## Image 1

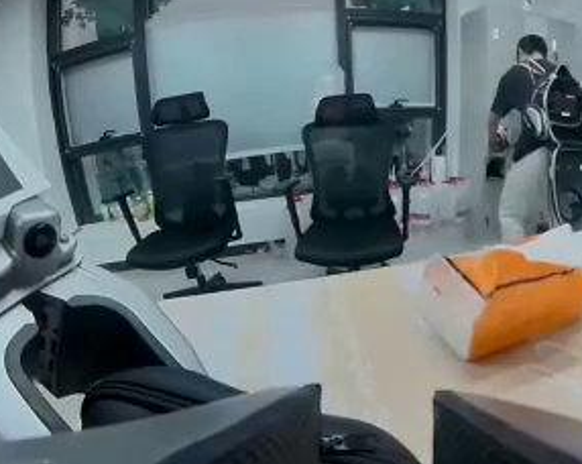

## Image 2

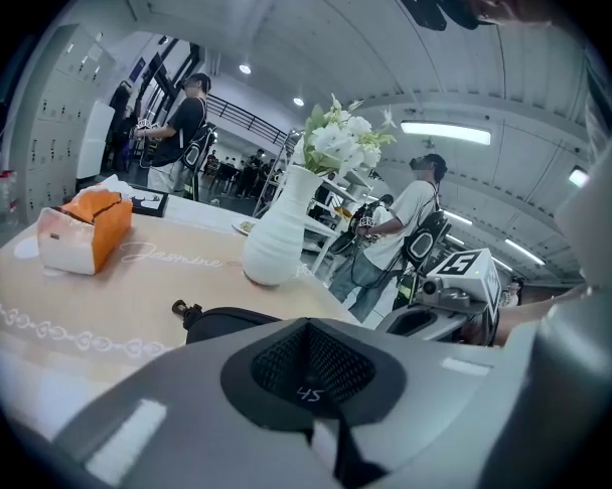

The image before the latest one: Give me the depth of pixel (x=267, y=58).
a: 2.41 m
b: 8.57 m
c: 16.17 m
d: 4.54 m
a: 2.41 m
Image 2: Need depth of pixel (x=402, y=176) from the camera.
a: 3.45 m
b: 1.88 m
a: 3.45 m
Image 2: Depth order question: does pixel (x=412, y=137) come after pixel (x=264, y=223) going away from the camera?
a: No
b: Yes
b: Yes
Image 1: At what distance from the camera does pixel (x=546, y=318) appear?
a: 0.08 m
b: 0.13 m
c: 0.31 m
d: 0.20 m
d: 0.20 m
